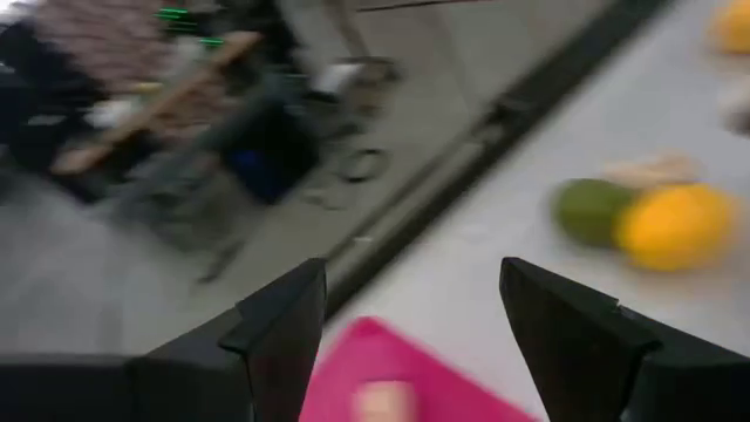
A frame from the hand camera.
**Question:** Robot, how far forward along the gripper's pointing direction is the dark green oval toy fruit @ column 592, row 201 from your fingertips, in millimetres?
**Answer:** Around 168mm forward.

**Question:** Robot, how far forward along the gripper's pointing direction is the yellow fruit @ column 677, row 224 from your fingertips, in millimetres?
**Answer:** Around 122mm forward.

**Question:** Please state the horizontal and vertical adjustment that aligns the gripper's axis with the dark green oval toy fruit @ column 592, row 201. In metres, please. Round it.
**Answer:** Go 0.15m right and 0.03m down.

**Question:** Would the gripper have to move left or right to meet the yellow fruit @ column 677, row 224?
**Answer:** The answer is right.

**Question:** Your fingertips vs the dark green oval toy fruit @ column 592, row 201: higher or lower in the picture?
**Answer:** The fingertips are lower in the picture.

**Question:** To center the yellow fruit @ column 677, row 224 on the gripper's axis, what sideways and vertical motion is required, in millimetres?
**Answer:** The gripper should go 176mm right and 30mm down.

